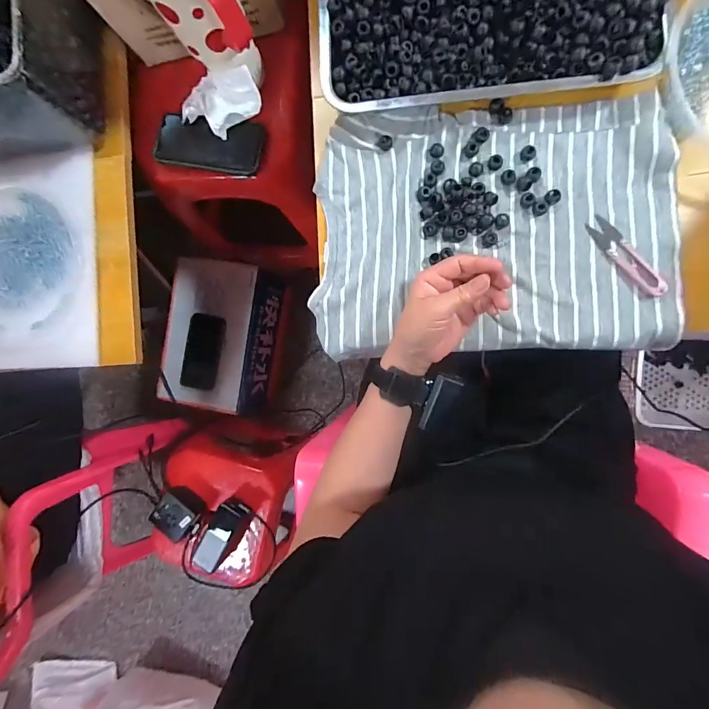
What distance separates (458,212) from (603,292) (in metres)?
0.177

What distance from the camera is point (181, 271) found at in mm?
852

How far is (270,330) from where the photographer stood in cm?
91.8

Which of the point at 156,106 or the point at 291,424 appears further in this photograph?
the point at 291,424

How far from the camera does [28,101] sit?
483 millimetres

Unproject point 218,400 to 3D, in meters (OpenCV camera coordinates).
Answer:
(-0.297, 0.100, 0.828)

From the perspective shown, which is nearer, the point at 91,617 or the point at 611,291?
the point at 611,291

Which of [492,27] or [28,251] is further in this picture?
[28,251]

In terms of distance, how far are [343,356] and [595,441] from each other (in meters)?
0.337

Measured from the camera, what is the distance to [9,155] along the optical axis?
1.777ft

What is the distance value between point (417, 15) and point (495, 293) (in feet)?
1.000

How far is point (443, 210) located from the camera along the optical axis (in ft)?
1.376

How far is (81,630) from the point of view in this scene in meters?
1.061

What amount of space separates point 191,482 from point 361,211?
63.2cm

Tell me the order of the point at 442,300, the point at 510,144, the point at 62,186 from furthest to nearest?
the point at 62,186 → the point at 510,144 → the point at 442,300

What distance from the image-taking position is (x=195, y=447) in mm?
785

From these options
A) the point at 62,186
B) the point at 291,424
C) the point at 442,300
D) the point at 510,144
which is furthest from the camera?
the point at 291,424

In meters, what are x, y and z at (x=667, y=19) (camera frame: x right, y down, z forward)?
(0.300, -0.321, 0.363)

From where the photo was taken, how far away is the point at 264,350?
2.977ft

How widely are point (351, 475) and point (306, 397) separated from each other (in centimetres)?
59.3

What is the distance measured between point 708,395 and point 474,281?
86.0 cm

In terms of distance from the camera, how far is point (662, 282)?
1.274 feet

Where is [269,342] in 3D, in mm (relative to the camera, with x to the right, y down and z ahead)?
(-208, -29, 926)
